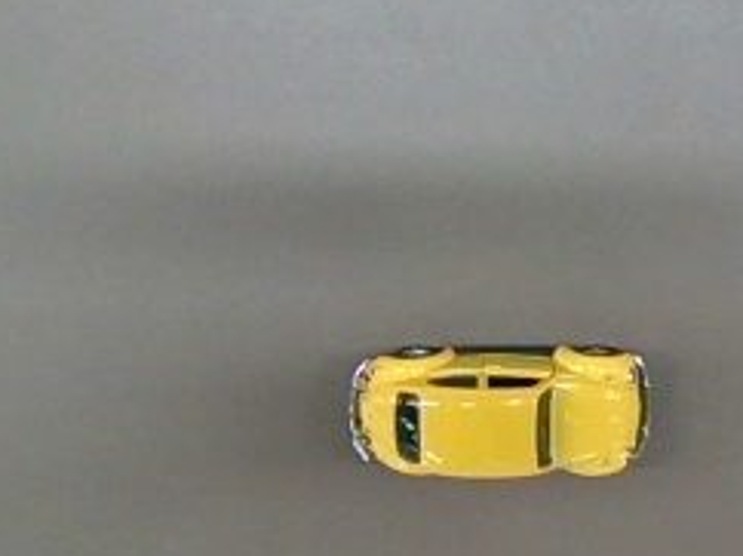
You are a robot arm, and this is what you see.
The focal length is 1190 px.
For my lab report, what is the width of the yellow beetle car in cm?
4.7 centimetres.
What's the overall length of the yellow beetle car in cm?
11.1 centimetres.
